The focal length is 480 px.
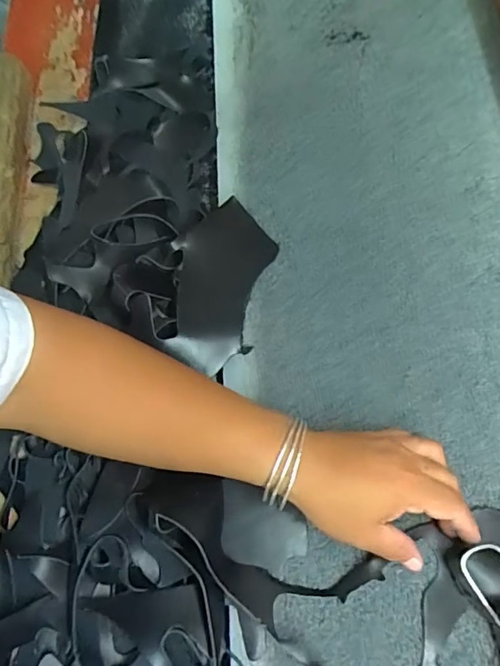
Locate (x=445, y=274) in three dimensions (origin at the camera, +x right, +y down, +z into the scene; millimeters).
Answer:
(181, -54, 448)

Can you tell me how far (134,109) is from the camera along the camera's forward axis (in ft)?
1.663

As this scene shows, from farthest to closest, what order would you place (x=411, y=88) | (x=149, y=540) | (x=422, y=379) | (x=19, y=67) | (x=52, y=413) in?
(x=411, y=88)
(x=19, y=67)
(x=422, y=379)
(x=149, y=540)
(x=52, y=413)

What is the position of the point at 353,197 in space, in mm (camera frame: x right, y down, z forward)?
(101, -132, 472)

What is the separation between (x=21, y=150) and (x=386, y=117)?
14.49 inches

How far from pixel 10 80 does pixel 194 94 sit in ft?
0.584

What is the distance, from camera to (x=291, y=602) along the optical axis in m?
0.356

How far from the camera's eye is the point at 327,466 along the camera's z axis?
0.322 meters

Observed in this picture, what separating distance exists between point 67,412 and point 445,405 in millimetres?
299

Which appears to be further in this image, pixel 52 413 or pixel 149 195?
pixel 149 195

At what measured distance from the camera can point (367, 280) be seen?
1.456ft

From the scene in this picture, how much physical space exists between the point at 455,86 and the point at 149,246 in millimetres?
370

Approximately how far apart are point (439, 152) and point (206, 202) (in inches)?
9.47

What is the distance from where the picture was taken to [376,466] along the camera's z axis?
0.323 m

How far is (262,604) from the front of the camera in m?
0.343

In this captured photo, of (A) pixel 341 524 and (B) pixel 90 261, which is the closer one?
(A) pixel 341 524

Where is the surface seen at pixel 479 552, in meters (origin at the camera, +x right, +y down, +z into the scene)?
(0.168, 0.161, 0.354)

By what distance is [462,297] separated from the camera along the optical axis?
44.1 centimetres

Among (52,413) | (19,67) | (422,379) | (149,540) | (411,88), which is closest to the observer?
(52,413)

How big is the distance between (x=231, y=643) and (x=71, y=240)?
0.347 m

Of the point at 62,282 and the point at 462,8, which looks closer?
the point at 62,282

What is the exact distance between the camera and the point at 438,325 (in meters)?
0.431

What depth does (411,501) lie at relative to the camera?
321 mm
